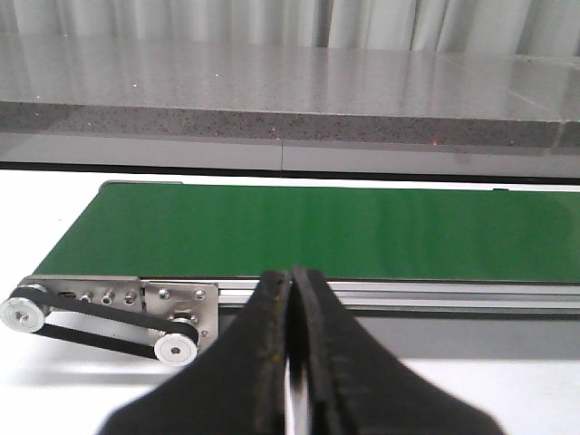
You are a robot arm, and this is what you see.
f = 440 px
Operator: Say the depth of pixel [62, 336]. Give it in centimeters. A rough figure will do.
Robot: Looks like 29 cm.
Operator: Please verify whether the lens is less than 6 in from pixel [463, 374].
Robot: no
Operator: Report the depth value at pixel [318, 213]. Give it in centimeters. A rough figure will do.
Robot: 40 cm.
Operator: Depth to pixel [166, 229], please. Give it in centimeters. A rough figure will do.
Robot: It's roughly 36 cm from the lens.
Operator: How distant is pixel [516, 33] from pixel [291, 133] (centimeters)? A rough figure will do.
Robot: About 89 cm apart.
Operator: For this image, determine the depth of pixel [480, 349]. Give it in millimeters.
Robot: About 351 mm.
